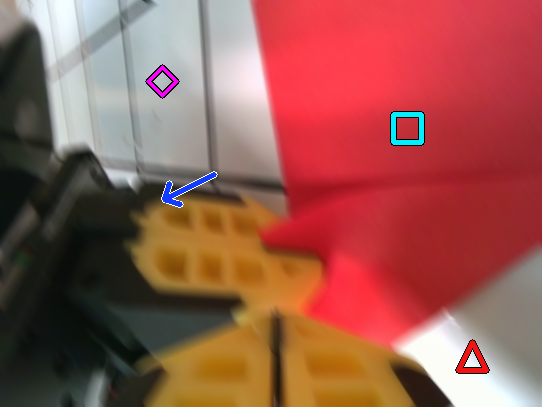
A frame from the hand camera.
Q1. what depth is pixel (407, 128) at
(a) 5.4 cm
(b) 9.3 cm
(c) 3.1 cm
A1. b

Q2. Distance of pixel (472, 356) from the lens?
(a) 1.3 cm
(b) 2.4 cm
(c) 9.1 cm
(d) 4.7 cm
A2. c

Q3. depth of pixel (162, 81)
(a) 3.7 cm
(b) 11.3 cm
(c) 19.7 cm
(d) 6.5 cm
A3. c

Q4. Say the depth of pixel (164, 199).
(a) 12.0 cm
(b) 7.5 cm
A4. a

